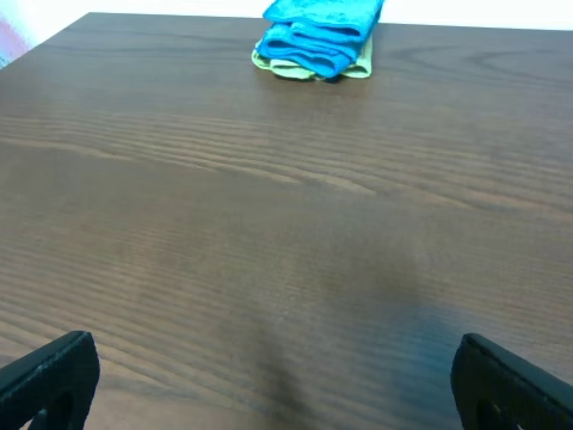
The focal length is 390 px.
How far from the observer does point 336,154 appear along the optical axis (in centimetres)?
34.9

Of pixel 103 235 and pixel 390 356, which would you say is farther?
pixel 103 235

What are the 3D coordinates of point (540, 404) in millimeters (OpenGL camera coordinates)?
(43, -32, -68)

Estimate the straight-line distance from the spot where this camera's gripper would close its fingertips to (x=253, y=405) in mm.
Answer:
133

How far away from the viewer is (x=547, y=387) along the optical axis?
0.069m

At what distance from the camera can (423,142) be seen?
0.356 metres

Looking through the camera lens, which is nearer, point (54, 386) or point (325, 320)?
point (54, 386)

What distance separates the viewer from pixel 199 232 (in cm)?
29.4

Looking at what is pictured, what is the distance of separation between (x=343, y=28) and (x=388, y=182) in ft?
0.621

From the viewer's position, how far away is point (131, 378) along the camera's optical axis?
0.721 ft

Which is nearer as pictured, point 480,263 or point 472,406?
point 472,406

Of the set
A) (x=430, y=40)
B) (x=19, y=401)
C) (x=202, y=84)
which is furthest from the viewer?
(x=430, y=40)

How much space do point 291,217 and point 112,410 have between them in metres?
0.172

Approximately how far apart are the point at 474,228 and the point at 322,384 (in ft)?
0.524

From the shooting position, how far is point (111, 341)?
0.236 metres

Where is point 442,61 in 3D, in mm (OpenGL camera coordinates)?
(183, 180, -460)

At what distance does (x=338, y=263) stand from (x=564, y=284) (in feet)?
0.469

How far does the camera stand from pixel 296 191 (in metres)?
0.320

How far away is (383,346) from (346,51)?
0.309m

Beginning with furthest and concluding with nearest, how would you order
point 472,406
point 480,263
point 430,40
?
point 430,40
point 480,263
point 472,406

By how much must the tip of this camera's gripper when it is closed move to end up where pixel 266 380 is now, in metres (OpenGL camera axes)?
(-0.007, -0.059, -0.122)

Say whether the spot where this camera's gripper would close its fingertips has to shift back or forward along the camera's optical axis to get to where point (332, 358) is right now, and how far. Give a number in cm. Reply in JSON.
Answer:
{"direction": "forward", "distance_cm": 12.9}

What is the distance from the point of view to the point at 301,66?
42.8cm

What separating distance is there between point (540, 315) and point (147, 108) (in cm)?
39.7

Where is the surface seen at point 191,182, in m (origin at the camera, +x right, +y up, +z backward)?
(-0.082, 0.028, -0.333)

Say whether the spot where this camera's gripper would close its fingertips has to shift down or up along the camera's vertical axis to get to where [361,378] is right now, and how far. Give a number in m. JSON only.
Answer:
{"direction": "down", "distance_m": 0.057}

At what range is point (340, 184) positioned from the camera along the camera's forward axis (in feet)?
1.061
